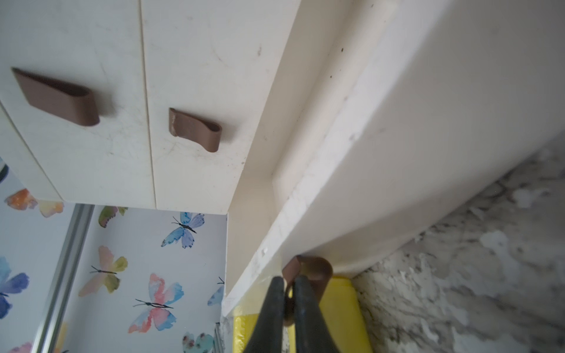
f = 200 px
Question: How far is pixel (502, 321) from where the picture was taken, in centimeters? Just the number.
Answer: 7.6

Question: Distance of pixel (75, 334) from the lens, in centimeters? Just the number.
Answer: 50.0

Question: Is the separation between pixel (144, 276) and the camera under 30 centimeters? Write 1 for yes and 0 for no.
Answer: 0

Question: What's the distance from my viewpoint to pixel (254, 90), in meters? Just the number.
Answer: 0.139

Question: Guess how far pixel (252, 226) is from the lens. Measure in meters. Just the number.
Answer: 0.246

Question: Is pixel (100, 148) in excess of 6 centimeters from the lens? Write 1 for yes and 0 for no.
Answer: 1

